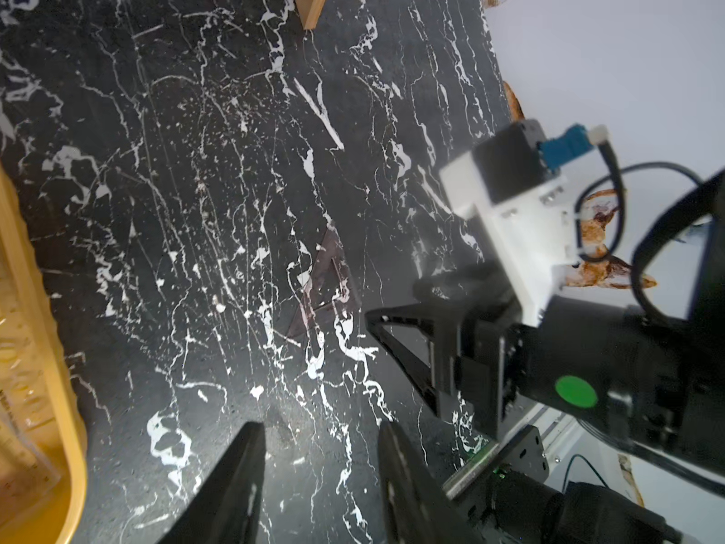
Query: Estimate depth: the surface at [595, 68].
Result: In this image, the depth of the surface at [595, 68] is roughly 461 mm.
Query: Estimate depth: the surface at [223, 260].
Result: In this image, the depth of the surface at [223, 260] is roughly 242 mm.
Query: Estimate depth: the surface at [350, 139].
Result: In this image, the depth of the surface at [350, 139] is roughly 328 mm.
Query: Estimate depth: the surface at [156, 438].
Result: In this image, the depth of the surface at [156, 438] is roughly 205 mm.
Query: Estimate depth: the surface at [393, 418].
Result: In this image, the depth of the surface at [393, 418] is roughly 328 mm.
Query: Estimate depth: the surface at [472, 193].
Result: In this image, the depth of the surface at [472, 193] is roughly 172 mm.
